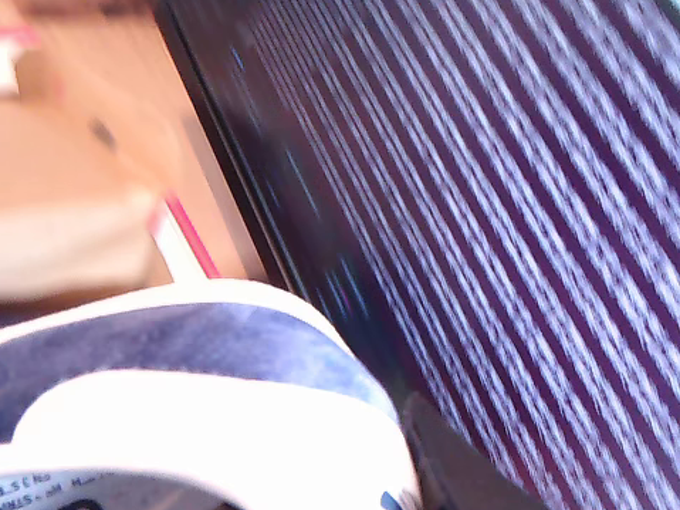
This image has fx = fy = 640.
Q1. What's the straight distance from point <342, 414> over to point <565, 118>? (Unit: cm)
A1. 20.1 centimeters.

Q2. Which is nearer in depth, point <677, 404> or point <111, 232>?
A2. Point <677, 404>.

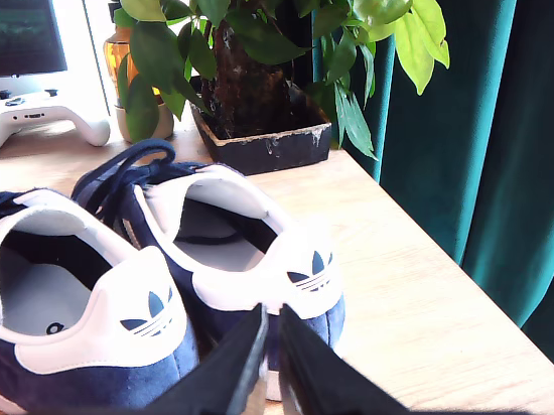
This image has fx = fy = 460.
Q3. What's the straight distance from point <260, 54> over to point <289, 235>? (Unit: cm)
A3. 25.3 centimeters.

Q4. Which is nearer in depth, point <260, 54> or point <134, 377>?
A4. Point <134, 377>.

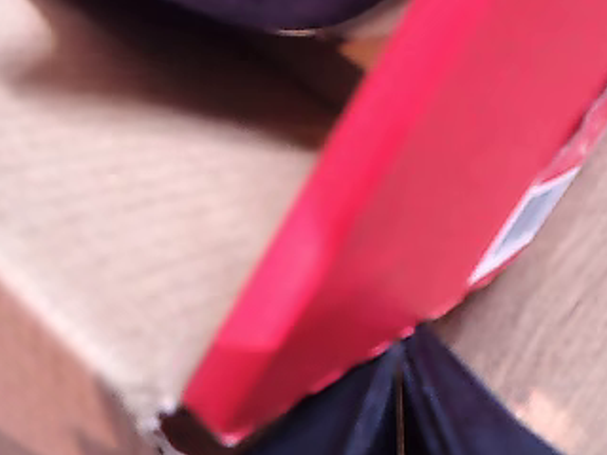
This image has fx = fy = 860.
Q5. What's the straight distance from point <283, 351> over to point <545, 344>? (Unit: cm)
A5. 11.6 centimeters.

